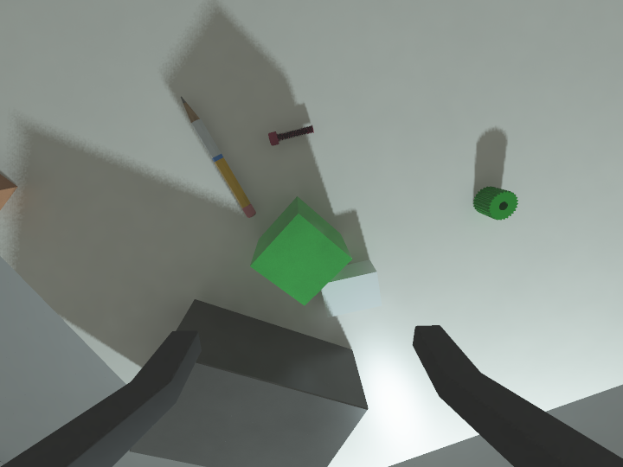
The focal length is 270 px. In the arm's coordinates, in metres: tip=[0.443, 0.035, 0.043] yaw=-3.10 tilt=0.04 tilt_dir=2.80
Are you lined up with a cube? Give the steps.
Cube: pixel (300, 252)
Spot straight below the gripper: (301, 247)
Offset right in the image ≈ 0.000 m
Offset up in the image ≈ -0.004 m
Image right, in the arm's axes = (cos(yaw), sin(yaw)) = (cos(-3.10), sin(-3.10)) = (-0.999, -0.042)
Image up, in the arm's axes = (-sin(yaw), cos(yaw)) = (0.042, -0.999)
Move = offset right × image right + offset up × image up = 0.000 × (-0.999, -0.042) + (-0.004) × (0.042, -0.999) = (0.000, 0.004) m
Goal = tip + move = (0.443, 0.035) + (0.000, 0.004) = (0.443, 0.039) m
Distance to move = √(0.000² + 0.004²) = 0.004 m
Lined up (within 0.02 m)? 0.004 < 0.02, so yes
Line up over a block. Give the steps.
Block: pixel (352, 290)
Spot straight below the gripper: (301, 247)
Offset right in the image ≈ 0.044 m
Offset up in the image ≈ -0.053 m
Image right, in the arm's axes = (cos(yaw), sin(yaw)) = (cos(-3.10), sin(-3.10)) = (-0.999, -0.042)
Image up, in the arm's axes = (-sin(yaw), cos(yaw)) = (0.042, -0.999)
Move = offset right × image right + offset up × image up = 0.044 × (-0.999, -0.042) + (-0.053) × (0.042, -0.999) = (-0.046, 0.051) m
Goal = tip + move = (0.443, 0.035) + (-0.046, 0.051) = (0.397, 0.086) m
Distance to move = √((-0.046)² + 0.051²) = 0.069 m
Already lined up (within 0.02 m)? 0.069 ≥ 0.02, so no
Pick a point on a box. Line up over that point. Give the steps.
Box: pixel (259, 397)
Spot straight below the gripper: (301, 247)
Offset right in the image ≈ -0.034 m
Offset up in the image ≈ -0.118 m
Image right, in the arm's axes = (cos(yaw), sin(yaw)) = (cos(-3.10), sin(-3.10)) = (-0.999, -0.042)
Image up, in the arm's axes = (-sin(yaw), cos(yaw)) = (0.042, -0.999)
Move = offset right × image right + offset up × image up = -0.034 × (-0.999, -0.042) + (-0.118) × (0.042, -0.999) = (0.029, 0.119) m
Goal = tip + move = (0.443, 0.035) + (0.029, 0.119) = (0.472, 0.154) m
Distance to move = √(0.029² + 0.119²) = 0.122 m
Already lined up (within 0.02 m)? 0.122 ≥ 0.02, so no
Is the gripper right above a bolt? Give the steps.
Bolt: pixel (294, 133)
Spot straight below the gripper: (301, 247)
Offset right in the image ≈ -0.002 m
Offset up in the image ≈ 0.072 m
Image right, in the arm's axes = (cos(yaw), sin(yaw)) = (cos(-3.10), sin(-3.10)) = (-0.999, -0.042)
Image up, in the arm's axes = (-sin(yaw), cos(yaw)) = (0.042, -0.999)
Move = offset right × image right + offset up × image up = -0.002 × (-0.999, -0.042) + 0.072 × (0.042, -0.999) = (0.005, -0.072) m
Goal = tip + move = (0.443, 0.035) + (0.005, -0.072) = (0.448, -0.037) m
Distance to move = √(0.005² + (-0.072)²) = 0.072 m
Lined up (within 0.02 m)? 0.072 ≥ 0.02, so no
